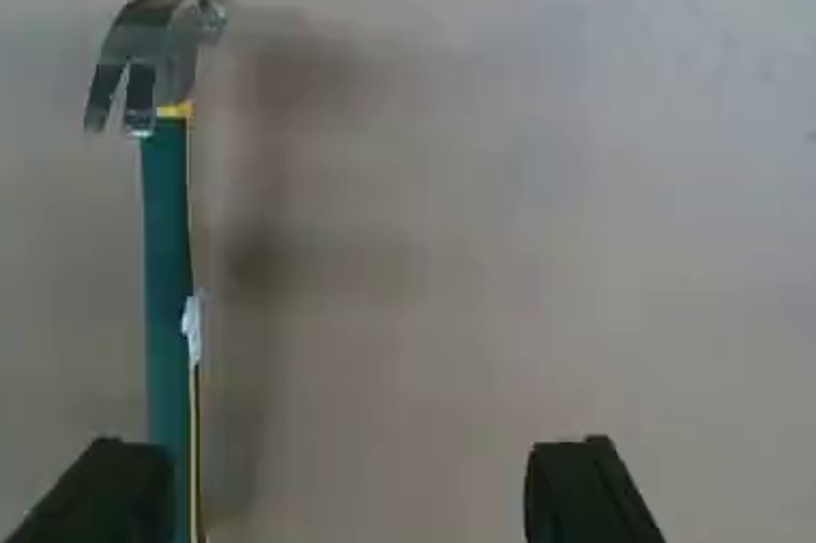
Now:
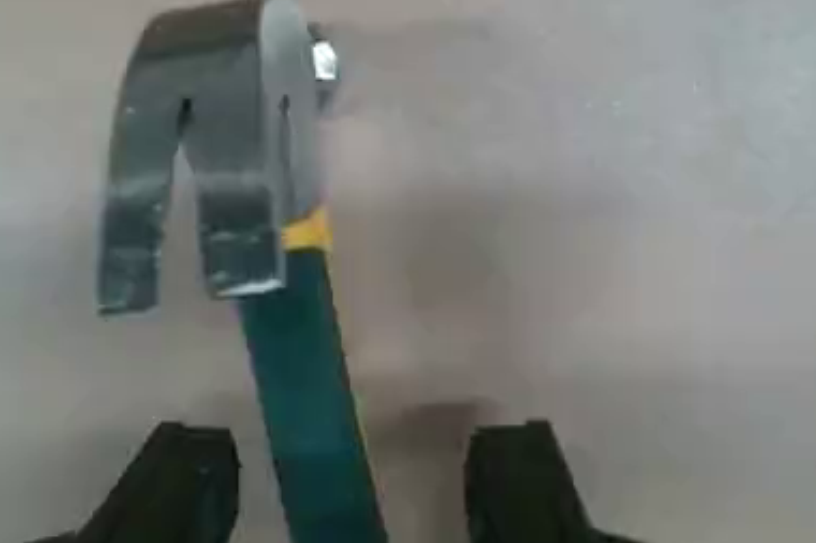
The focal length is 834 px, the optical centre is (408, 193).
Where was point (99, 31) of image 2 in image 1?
out of view
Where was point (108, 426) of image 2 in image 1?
[69, 175]
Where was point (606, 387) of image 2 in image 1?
[323, 213]
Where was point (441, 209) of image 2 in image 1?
[260, 105]
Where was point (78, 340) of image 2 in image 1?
[61, 127]
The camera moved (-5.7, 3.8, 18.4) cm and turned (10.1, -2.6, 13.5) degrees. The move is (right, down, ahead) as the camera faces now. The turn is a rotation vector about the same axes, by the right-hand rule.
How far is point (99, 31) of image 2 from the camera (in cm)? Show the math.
Match in image 1: out of view, so can't triangulate
Depth ≈ 20.1 cm
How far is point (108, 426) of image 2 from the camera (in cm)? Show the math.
Match in image 1: (69, 175)
Lens distortion: small
Corrected for the turn = (69, 175) rotated by (-10.1, 2.6, -13.5) degrees = (128, 397)
Parallax in y = 397 − 426 = -29 px
Pixels from centre = 397 − 193 = 204 px
Depth = (focal length × move down − pixels from centre × move ahead) / parallax = (834 × 3.8 − 204 × 18.4) / (-29) = (3169.2 − 3753.6) / (-29) = -584.4 / (-29) = 20.2 cm
